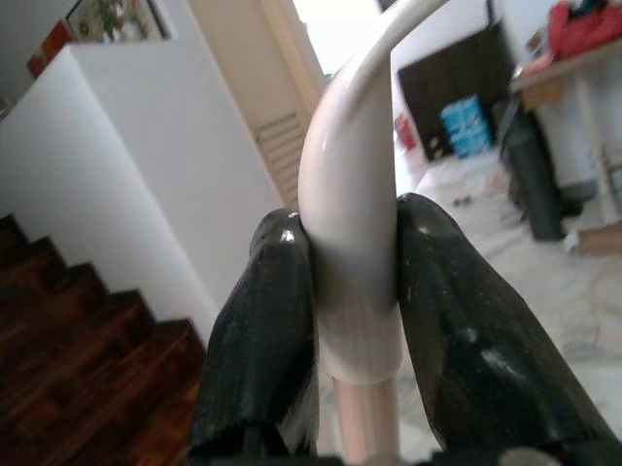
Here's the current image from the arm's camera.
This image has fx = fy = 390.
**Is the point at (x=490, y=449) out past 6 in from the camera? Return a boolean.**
False

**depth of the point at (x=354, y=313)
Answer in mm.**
87 mm.

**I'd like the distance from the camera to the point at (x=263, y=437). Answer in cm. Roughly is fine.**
9 cm.

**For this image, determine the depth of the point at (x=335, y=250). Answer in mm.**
80 mm.

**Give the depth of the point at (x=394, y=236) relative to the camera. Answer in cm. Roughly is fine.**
8 cm.

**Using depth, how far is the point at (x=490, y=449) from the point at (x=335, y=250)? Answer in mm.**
59 mm.

